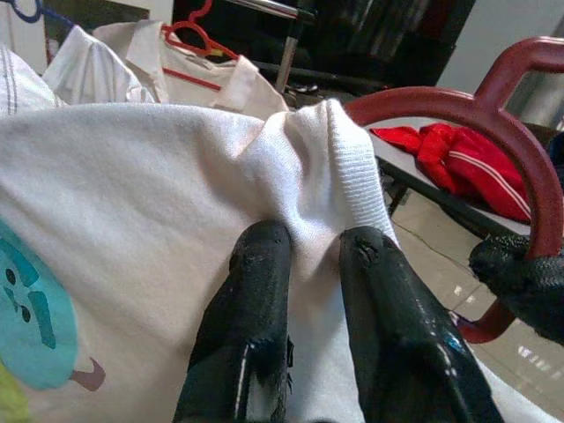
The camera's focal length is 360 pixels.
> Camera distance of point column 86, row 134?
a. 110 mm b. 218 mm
a
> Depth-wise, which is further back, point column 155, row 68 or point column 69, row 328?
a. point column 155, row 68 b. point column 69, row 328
a
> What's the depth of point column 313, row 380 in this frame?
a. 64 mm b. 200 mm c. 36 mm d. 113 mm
d
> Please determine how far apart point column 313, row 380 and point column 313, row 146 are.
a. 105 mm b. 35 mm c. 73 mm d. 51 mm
c
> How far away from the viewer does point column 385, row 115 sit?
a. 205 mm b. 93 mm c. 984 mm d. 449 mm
b
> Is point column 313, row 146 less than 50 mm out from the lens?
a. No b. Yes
a
